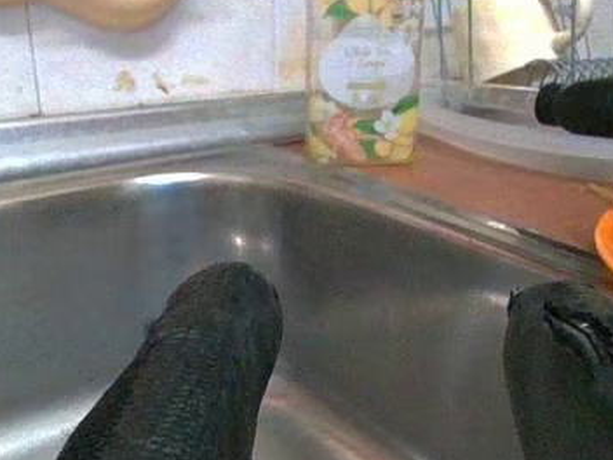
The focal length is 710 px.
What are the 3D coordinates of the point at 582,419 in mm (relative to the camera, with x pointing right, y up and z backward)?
(28, -20, -71)

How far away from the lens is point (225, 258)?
0.439 m

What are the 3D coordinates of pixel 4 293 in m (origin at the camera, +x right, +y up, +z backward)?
(-0.163, -0.035, -0.387)

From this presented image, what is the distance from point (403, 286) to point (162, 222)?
0.497 ft

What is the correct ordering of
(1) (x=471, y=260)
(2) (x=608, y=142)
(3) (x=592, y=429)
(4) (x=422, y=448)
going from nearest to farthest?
(3) (x=592, y=429)
(1) (x=471, y=260)
(4) (x=422, y=448)
(2) (x=608, y=142)

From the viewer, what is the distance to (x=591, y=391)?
0.070 metres

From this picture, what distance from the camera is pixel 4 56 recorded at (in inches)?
17.67

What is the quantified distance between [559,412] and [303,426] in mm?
370

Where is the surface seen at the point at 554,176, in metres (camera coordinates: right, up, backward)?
(0.162, 0.034, -0.457)

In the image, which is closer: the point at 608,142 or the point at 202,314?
the point at 202,314

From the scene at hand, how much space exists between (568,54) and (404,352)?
0.303 metres

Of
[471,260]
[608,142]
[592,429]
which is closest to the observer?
[592,429]

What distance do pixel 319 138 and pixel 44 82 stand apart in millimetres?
181

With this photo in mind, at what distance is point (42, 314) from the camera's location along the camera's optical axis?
1.317ft

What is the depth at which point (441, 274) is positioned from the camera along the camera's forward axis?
1.147 ft

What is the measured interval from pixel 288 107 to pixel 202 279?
1.517ft

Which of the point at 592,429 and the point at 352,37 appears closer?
the point at 592,429

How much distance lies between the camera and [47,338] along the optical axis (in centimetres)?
40.6

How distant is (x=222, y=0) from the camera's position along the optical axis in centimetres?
52.6

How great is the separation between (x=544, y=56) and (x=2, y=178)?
39.3 cm

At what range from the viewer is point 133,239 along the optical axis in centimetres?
42.1

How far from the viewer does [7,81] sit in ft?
1.489
